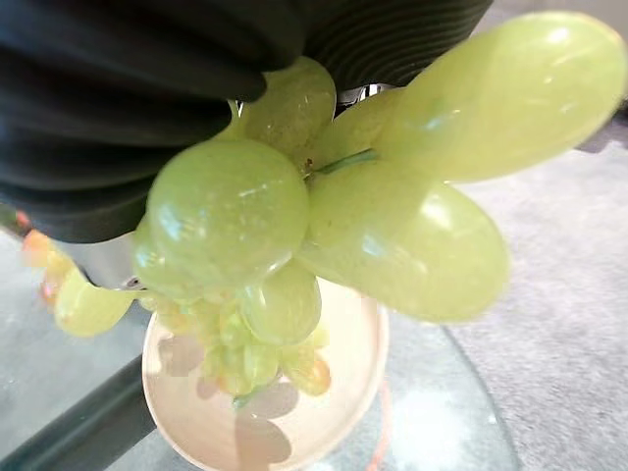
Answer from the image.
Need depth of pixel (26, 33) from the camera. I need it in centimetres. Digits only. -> 3.5
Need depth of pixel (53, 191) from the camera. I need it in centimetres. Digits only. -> 5.2
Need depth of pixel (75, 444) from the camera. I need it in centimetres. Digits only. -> 26.3
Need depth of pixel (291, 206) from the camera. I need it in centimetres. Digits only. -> 6.2
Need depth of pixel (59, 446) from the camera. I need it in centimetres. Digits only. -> 26.2
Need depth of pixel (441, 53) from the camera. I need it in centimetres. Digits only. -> 6.5
